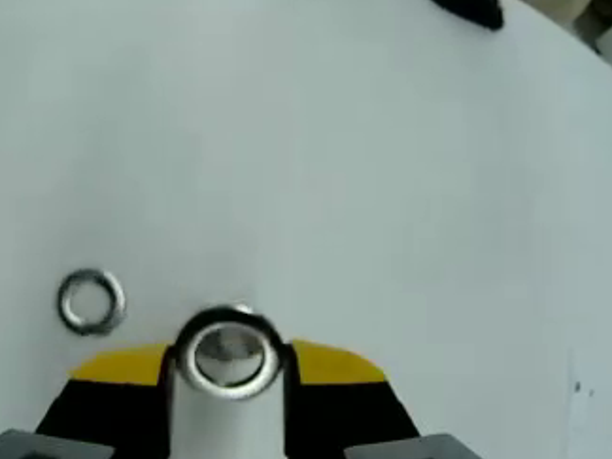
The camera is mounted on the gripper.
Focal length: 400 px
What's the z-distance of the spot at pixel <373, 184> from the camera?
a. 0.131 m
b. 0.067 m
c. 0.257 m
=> c
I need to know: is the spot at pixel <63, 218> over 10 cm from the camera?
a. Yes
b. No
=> a
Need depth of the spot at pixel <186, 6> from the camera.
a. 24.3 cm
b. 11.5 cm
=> a
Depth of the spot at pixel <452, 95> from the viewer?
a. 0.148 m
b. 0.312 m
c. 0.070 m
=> b
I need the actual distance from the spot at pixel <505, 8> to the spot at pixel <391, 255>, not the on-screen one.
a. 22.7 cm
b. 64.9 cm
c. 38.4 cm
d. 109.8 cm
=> c
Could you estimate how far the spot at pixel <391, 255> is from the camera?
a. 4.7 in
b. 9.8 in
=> b
